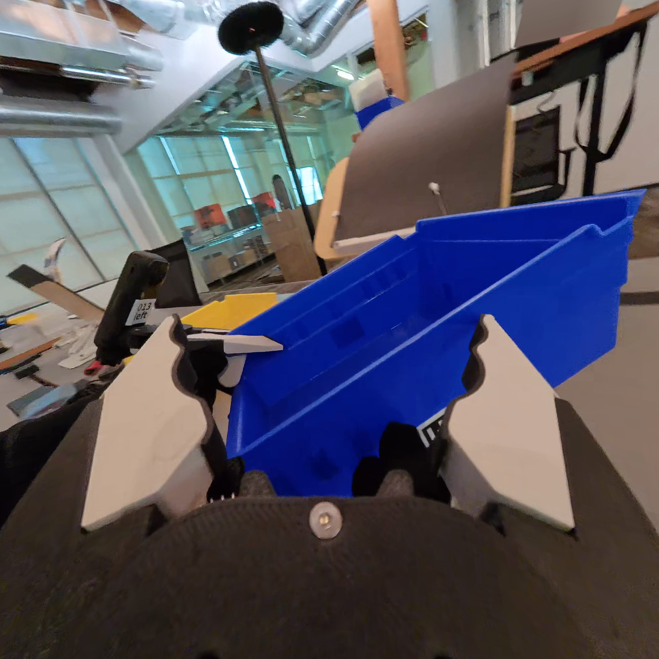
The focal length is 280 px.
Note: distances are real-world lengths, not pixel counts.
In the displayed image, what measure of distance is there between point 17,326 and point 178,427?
2221 mm

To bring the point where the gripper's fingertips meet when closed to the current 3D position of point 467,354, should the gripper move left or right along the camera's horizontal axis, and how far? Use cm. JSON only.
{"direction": "right", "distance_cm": 7.8}

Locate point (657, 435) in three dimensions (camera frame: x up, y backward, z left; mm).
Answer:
(-90, -235, -278)

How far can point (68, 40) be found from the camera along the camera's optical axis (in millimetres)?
2477

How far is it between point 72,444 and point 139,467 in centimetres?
2.0

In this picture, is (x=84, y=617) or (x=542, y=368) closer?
(x=84, y=617)

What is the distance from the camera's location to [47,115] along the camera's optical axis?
3364 millimetres

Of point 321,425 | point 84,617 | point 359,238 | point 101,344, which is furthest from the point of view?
point 359,238

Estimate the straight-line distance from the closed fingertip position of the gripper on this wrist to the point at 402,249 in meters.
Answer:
0.22

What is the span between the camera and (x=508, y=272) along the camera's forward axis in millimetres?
250

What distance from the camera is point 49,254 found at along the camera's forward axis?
6.299ft

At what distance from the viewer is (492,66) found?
48.2cm

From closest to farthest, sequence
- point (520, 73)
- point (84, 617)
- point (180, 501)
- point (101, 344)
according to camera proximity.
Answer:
point (84, 617)
point (180, 501)
point (101, 344)
point (520, 73)

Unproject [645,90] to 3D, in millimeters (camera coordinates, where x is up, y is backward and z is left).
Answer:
(2408, -2785, -3185)

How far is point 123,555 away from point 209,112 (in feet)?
20.17

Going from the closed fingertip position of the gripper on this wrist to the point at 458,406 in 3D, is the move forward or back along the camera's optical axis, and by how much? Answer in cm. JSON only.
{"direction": "back", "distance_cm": 7.6}

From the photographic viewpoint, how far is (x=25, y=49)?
2.36 metres

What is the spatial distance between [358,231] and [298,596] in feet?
1.72

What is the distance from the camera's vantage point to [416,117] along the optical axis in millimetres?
523

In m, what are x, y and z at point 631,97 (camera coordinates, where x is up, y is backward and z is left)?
(1.058, -1.260, -1.374)

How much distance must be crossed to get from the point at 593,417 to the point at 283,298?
852 millimetres

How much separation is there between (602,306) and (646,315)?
1.044 ft

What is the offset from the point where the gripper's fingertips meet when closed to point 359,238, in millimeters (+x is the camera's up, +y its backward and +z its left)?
(146, -335, -52)

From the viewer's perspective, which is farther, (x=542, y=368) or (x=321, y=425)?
(x=542, y=368)

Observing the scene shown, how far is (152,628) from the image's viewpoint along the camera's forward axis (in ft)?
0.12

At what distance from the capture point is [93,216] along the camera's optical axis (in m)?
4.36

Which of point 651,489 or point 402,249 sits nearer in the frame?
point 651,489
